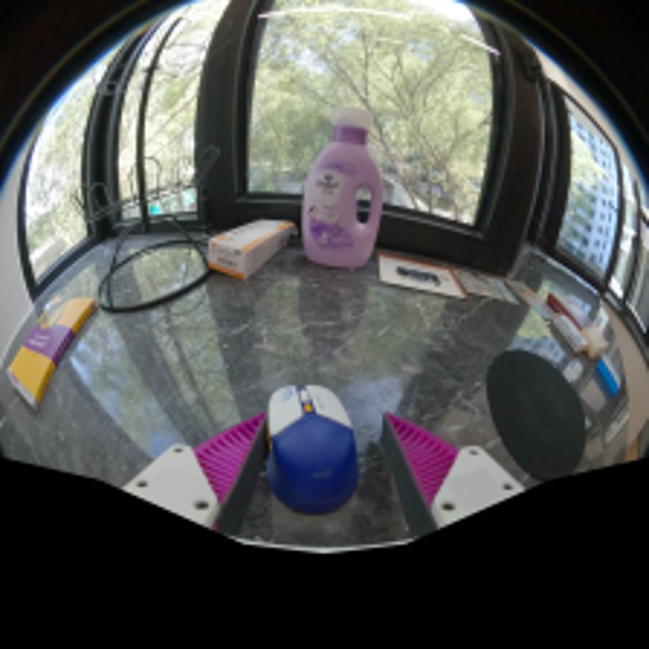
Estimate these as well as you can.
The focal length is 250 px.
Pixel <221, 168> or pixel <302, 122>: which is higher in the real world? Pixel <302, 122>.
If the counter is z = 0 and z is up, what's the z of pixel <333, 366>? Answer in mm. About 0 millimeters.
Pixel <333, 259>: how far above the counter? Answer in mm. About 17 millimeters.
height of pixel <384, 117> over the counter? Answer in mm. About 289 millimeters.
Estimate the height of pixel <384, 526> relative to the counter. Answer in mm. About 0 millimeters.
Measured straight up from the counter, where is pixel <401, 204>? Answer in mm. About 100 millimeters.
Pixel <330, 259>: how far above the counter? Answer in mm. About 16 millimeters.
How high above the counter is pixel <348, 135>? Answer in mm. About 224 millimeters.
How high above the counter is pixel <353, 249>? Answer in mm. About 38 millimeters.
